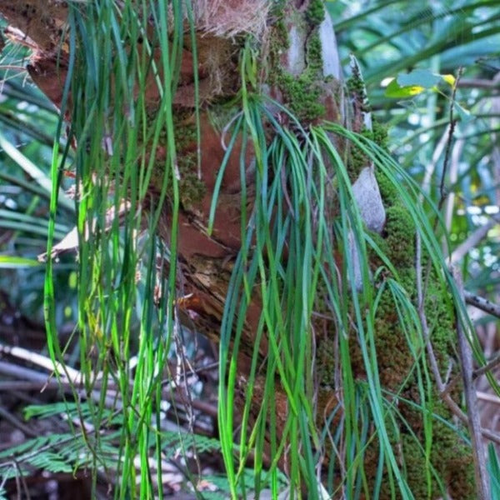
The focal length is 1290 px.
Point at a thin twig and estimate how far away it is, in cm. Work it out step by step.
Position in the image: (449, 139)
Edges: (439, 209), (461, 66)
Size in the image = √((461 - 439)² + (209 - 66)²) = 145 px
True size ≈ 17.0 cm
Distance = focal length · true size / size in the image = 1290 · 17.0 / 145 = 151.2 cm
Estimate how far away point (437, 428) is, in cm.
147.7
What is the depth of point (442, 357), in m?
1.505
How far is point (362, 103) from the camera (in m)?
1.498
